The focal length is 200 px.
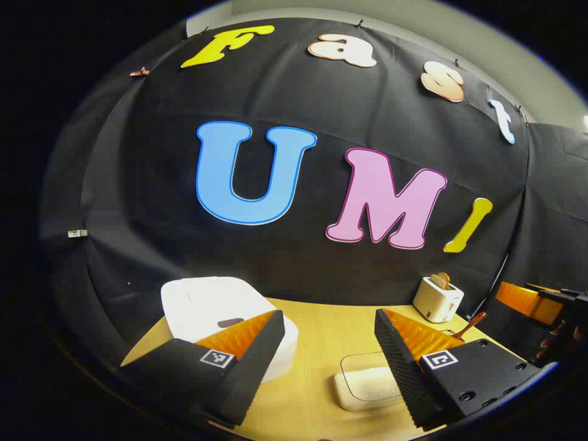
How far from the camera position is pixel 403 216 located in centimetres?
52.2

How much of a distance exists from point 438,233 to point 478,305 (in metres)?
0.648

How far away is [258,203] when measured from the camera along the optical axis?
52.2cm

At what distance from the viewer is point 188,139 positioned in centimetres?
46.3

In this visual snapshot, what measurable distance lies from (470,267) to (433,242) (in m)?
0.304

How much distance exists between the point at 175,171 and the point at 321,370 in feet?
2.360

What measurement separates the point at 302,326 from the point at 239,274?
280 mm

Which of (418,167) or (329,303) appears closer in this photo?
(418,167)

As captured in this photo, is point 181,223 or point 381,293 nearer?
point 181,223

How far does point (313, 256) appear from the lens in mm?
586

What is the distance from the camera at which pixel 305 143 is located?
46.5cm

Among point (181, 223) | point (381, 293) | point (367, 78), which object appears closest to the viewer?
point (367, 78)

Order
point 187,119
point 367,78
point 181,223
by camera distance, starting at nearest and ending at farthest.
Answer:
1. point 367,78
2. point 187,119
3. point 181,223

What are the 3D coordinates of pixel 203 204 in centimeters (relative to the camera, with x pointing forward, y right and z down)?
(52.4, -26.5, -5.1)

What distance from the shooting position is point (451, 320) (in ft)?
1.755

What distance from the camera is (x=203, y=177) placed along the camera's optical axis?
0.497 m

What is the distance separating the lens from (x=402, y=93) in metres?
0.396

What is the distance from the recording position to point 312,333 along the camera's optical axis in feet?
1.660

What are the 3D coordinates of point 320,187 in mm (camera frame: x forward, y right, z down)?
(506, 68, -98)

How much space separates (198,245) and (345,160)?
1.723ft

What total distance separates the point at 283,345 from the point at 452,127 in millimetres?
791

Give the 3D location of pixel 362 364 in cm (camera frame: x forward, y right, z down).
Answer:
(36.3, 15.8, 43.8)

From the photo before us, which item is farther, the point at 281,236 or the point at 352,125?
the point at 281,236
